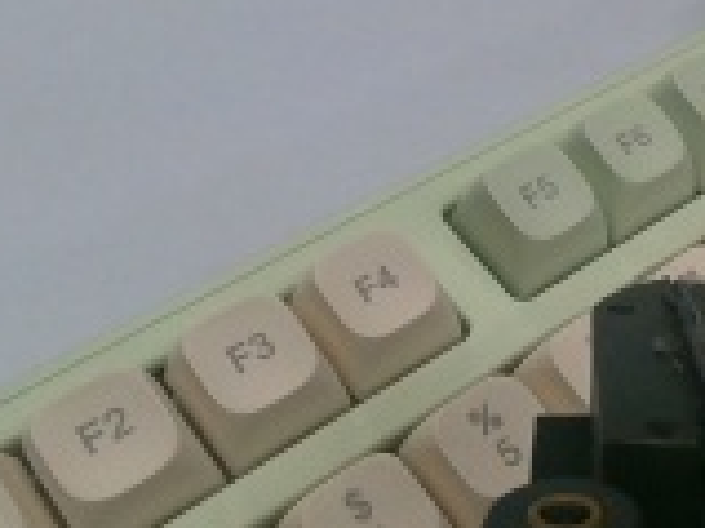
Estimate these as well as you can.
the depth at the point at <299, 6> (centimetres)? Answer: 23.0 cm
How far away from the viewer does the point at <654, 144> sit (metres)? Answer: 0.145 m
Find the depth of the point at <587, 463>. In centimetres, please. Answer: 8.5 cm
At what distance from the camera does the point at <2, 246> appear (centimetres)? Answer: 19.1 cm
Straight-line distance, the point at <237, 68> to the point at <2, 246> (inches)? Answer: 2.4 in
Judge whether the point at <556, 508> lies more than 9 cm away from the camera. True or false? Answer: False
